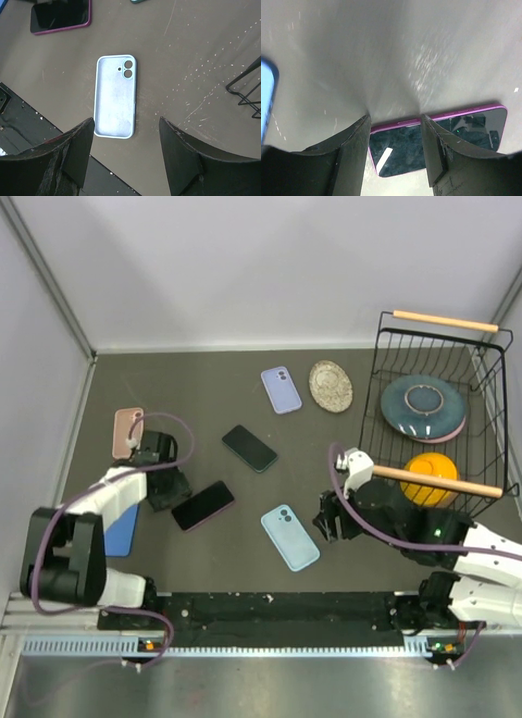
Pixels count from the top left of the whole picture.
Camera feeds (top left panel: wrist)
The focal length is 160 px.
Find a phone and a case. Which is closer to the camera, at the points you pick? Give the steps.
Phone: at (61, 16), depth ~ 33.8 cm
Case: at (115, 96), depth ~ 30.1 cm
Comparison: 30.1 < 33.8
Closer: case
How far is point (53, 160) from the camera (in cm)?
6.8
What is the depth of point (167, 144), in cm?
11.7
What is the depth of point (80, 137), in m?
0.105
